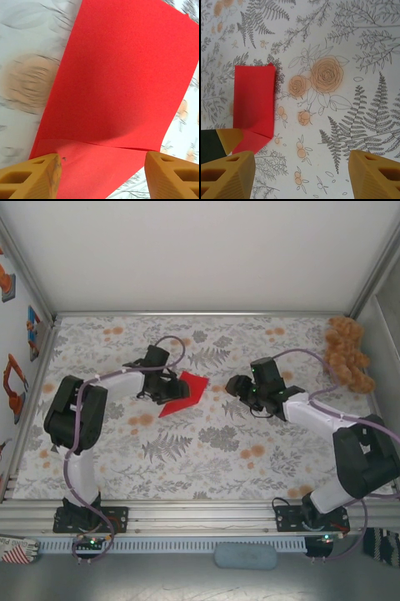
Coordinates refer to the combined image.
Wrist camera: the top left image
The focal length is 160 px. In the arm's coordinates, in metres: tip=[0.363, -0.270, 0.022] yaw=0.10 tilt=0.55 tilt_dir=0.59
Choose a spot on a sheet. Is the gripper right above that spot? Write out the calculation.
Sheet: pixel (125, 78)
Going straight down, the gripper lands at: (94, 151)
Offset right in the image ≈ 0.023 m
Offset up in the image ≈ 0.045 m
Image right, in the arm's axes = (cos(yaw), sin(yaw)) = (cos(0.10), sin(0.10)) = (0.995, 0.100)
Image up, in the arm's axes = (-sin(yaw), cos(yaw)) = (-0.100, 0.995)
Move = offset right × image right + offset up × image up = 0.023 × (0.995, 0.100) + 0.045 × (-0.100, 0.995) = (0.018, 0.047) m
Goal = tip + move = (0.363, -0.270) + (0.018, 0.047) = (0.381, -0.223) m
Distance to move = √(0.018² + 0.047²) = 0.050 m
Lined up (within 0.02 m)? 0.050 ≥ 0.02, so no
